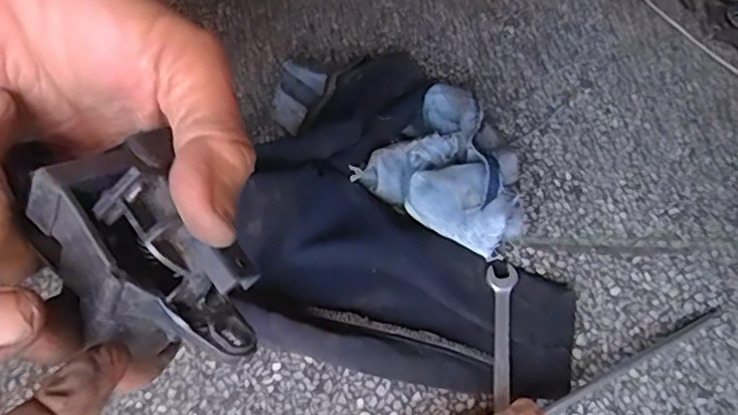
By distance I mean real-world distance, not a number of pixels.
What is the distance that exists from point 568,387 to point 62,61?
1.013 feet

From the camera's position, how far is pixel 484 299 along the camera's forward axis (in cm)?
37.1

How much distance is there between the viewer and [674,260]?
387 millimetres

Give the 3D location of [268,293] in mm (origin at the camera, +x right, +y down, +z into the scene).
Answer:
(-61, 53, 364)

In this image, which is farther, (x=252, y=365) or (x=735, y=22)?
(x=735, y=22)

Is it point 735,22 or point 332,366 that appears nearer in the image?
point 332,366

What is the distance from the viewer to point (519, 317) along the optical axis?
365mm

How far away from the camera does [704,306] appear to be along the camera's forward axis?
1.219ft

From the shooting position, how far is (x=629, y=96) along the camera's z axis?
0.47m

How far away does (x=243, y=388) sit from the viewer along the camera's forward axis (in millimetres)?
349

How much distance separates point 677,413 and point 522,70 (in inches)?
11.15

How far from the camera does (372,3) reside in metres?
0.53

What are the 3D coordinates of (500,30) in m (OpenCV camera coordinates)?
(0.118, -0.157, 0.507)

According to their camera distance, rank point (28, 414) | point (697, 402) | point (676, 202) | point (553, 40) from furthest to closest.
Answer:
point (553, 40)
point (676, 202)
point (697, 402)
point (28, 414)

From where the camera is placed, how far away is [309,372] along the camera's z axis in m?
0.35

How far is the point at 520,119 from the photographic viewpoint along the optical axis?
17.88 inches

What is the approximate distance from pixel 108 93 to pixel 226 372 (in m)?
0.22

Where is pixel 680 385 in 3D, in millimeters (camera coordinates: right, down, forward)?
(191, 109, 345)

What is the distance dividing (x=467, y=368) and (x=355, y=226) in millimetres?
114

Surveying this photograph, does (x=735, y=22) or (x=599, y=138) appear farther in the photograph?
(x=735, y=22)

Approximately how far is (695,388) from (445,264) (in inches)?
6.65

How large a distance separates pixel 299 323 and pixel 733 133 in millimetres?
370

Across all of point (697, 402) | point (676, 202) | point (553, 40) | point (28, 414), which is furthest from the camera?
point (553, 40)
